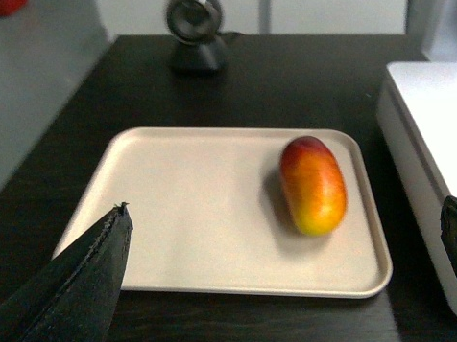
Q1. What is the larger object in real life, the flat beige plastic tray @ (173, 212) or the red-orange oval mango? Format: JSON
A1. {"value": "flat beige plastic tray"}

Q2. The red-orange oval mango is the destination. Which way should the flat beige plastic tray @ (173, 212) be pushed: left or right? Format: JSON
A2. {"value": "right"}

